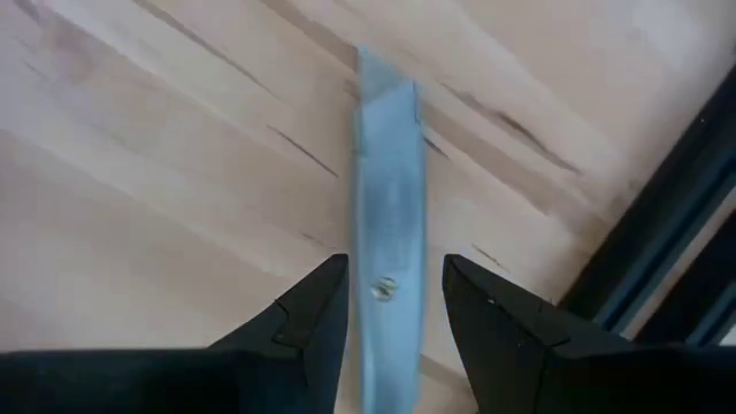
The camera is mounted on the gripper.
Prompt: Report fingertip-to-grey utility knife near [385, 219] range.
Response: roughly 4.4 cm

